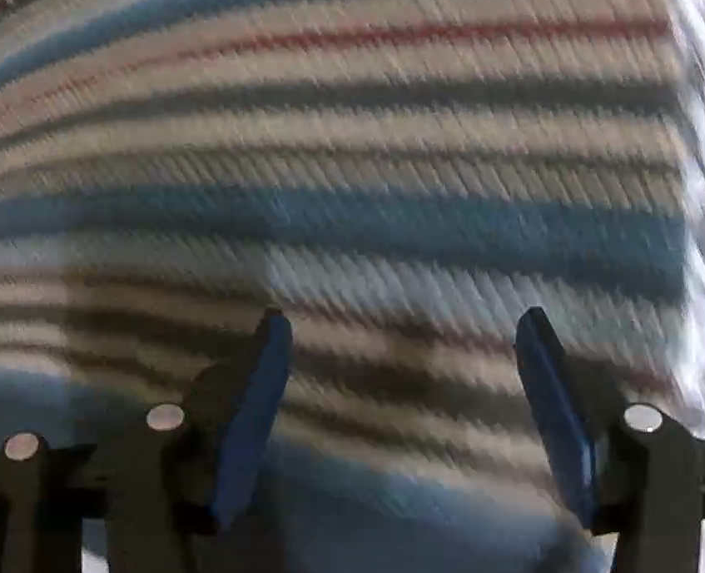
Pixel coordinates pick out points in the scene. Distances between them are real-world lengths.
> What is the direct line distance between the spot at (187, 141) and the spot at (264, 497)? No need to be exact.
148 millimeters
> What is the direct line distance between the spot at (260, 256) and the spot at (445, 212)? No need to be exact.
70 millimeters
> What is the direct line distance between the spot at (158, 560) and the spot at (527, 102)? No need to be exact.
157 millimeters
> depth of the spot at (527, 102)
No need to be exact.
152 millimeters
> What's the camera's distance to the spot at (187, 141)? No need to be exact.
197 millimeters
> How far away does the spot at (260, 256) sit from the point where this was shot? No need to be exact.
187 millimeters
